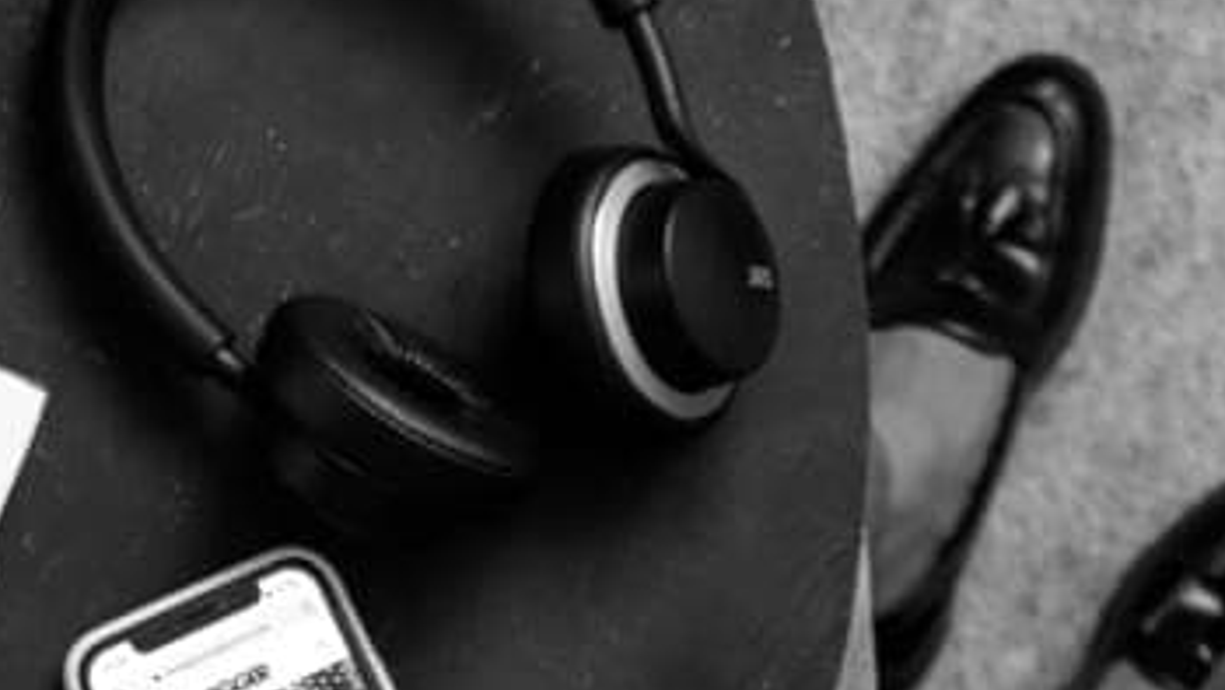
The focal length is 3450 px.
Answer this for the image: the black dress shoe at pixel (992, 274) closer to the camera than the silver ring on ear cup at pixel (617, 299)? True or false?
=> false
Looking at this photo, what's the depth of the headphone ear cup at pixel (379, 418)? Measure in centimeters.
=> That's 87.9 centimeters.
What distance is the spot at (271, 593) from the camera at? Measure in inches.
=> Somewhere near 37.1 inches.
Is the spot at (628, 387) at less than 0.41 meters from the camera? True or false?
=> false
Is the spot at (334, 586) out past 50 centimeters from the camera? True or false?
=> true
